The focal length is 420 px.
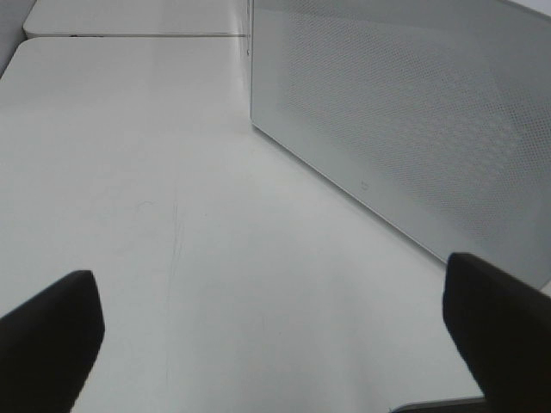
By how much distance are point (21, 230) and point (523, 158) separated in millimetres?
450

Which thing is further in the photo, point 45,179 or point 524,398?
point 45,179

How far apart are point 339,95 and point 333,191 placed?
12.3 centimetres

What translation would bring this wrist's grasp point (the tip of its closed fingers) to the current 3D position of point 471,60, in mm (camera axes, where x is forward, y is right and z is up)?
(173, 135, 119)

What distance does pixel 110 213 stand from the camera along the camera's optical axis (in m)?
0.447

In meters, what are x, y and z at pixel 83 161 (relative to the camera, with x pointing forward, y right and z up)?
(0.495, -0.220, 0.031)

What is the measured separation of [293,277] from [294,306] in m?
0.030

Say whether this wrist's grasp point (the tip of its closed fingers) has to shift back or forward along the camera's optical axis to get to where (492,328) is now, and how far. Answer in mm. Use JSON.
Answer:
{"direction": "back", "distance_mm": 22}

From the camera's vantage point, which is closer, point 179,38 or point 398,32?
point 398,32

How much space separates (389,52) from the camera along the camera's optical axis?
1.109 feet

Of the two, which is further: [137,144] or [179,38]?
[179,38]

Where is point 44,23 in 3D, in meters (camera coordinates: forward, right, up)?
(0.682, -0.365, 0.261)

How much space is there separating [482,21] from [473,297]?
232 mm

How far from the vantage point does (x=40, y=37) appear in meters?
0.663

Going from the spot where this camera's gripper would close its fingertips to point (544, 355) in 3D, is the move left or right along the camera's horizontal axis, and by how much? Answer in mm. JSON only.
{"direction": "right", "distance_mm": 52}

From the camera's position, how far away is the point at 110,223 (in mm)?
439

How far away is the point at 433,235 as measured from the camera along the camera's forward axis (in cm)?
41.0

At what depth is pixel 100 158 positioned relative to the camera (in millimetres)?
499

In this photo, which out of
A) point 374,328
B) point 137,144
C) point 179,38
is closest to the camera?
point 374,328

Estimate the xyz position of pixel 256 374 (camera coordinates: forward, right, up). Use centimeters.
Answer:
(34.8, -1.4, -15.2)

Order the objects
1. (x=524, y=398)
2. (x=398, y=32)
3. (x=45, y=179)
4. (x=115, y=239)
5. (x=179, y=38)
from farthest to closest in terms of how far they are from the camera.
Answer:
1. (x=179, y=38)
2. (x=45, y=179)
3. (x=115, y=239)
4. (x=398, y=32)
5. (x=524, y=398)

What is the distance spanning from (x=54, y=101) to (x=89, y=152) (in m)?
0.116

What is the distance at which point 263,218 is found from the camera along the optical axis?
45.2 cm

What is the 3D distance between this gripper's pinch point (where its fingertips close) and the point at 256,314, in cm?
27.4

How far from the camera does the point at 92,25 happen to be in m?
0.690

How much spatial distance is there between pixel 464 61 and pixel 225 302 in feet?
0.906

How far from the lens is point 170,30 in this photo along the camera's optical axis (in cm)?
69.5
